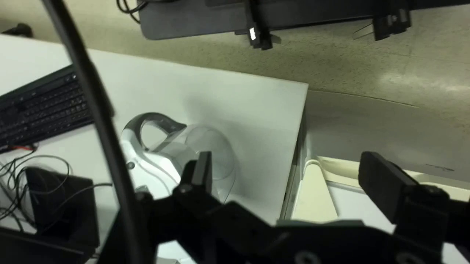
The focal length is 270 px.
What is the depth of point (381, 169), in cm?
14.0
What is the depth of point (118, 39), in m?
1.437
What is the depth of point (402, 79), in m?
1.124
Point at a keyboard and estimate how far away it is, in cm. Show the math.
Pixel: (43, 106)
Endpoints: (27, 84), (47, 138)
Apparent size = √((47 − 27)² + (138 − 84)²) = 58 px
Real size ≈ 16.2 cm
Distance from the camera = focal length × real size ÷ apparent size = 270 × 16.2 ÷ 58 = 75.4 cm
